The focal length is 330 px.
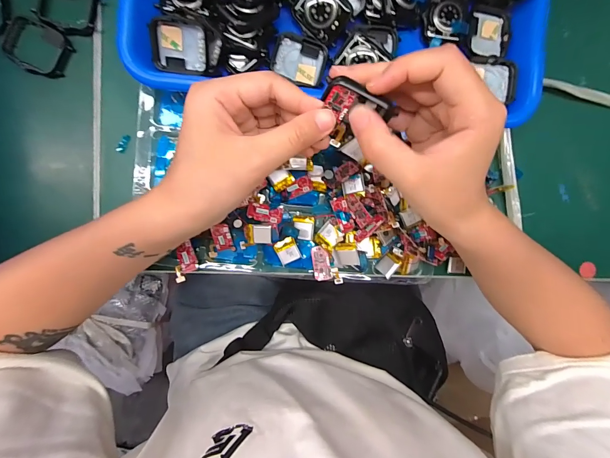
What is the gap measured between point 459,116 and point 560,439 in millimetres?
229

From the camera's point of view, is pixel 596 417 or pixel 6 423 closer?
pixel 6 423

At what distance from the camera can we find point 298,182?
0.922ft

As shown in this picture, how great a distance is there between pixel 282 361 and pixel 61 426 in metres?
0.187

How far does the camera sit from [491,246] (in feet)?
0.756

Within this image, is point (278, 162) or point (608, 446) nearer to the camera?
point (278, 162)

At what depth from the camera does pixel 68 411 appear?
0.791 ft

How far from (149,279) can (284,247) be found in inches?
25.55

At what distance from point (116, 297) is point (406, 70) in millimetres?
855

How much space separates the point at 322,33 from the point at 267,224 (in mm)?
158

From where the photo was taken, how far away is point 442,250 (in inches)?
11.25

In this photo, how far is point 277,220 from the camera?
28.2 cm

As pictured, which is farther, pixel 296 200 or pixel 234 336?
pixel 234 336

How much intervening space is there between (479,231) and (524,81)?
0.144m

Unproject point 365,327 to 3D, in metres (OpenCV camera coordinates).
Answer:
(0.071, 0.116, 0.388)

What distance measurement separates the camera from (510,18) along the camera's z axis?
10.84 inches

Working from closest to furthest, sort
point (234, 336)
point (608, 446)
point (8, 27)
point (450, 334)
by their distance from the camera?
1. point (608, 446)
2. point (8, 27)
3. point (234, 336)
4. point (450, 334)

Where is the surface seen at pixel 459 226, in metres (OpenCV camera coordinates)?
(0.105, -0.002, 0.222)

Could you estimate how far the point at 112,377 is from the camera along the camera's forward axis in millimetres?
835

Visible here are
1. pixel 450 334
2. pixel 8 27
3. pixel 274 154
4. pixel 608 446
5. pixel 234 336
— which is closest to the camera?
pixel 274 154

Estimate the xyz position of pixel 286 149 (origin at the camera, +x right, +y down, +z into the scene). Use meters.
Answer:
(-0.011, -0.046, 0.189)

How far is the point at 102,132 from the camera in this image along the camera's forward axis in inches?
10.96

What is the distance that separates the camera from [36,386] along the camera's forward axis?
23.2 cm
